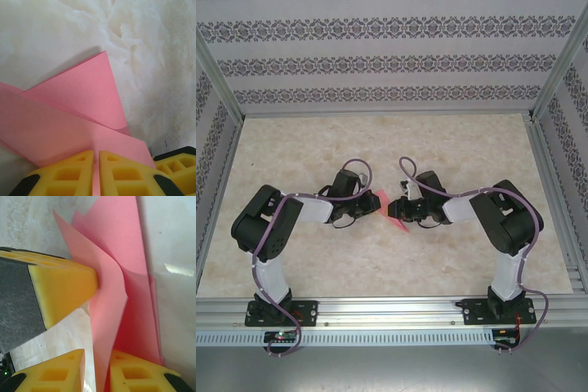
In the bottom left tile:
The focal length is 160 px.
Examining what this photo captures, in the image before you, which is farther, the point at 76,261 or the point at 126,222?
the point at 76,261

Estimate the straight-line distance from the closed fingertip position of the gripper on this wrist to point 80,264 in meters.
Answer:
0.059

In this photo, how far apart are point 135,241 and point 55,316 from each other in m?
0.055

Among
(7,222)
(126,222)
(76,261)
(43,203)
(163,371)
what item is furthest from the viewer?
(7,222)

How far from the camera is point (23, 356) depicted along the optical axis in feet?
0.976

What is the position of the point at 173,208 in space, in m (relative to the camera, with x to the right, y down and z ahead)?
(0.033, -0.037, 0.070)

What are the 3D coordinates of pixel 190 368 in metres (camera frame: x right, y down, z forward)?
(0.039, 0.031, 0.067)

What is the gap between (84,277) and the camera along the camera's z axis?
0.091 metres

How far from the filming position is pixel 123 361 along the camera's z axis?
7.3 centimetres

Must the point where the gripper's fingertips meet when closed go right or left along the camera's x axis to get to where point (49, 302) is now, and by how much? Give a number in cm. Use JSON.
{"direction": "left", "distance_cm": 2.1}

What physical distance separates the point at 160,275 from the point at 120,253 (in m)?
0.026

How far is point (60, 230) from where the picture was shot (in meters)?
0.152

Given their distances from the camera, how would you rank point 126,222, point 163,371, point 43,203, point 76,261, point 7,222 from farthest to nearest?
point 7,222 > point 43,203 > point 76,261 > point 126,222 > point 163,371

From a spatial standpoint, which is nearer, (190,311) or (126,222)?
(190,311)

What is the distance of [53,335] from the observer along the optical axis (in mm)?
179

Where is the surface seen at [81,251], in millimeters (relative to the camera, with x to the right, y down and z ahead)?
(-12, -31, 115)

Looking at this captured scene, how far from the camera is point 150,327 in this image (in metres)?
0.079

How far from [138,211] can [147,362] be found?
75mm

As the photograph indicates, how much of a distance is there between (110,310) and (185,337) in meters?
0.040

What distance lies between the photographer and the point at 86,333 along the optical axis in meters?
0.127

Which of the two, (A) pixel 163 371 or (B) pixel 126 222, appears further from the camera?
(B) pixel 126 222

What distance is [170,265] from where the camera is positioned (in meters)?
0.073

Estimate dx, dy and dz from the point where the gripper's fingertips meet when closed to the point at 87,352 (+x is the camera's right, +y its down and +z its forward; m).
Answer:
(-0.007, 0.010, 0.034)

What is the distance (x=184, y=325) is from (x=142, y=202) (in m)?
0.063

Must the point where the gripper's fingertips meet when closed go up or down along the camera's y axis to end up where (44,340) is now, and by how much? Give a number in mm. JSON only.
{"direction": "down", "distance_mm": 23}

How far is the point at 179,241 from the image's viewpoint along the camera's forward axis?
6.9 cm
